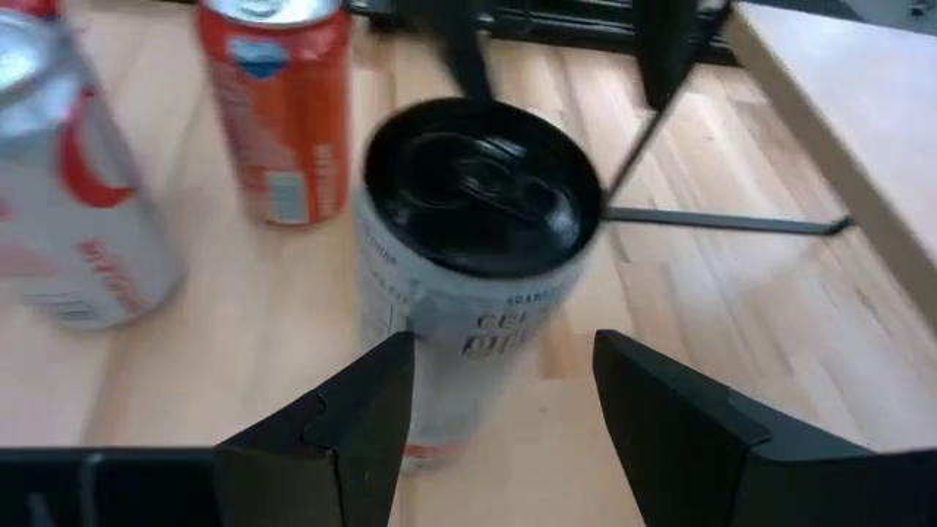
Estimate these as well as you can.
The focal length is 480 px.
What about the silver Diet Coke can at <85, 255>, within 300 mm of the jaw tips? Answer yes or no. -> yes
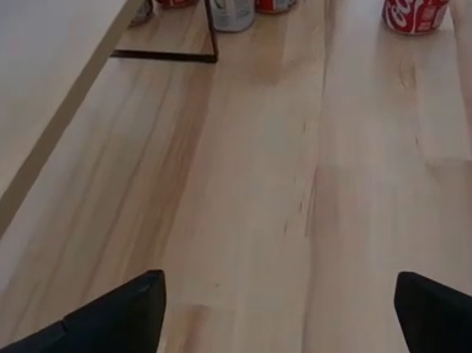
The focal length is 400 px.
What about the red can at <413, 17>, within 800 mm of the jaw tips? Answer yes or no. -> yes
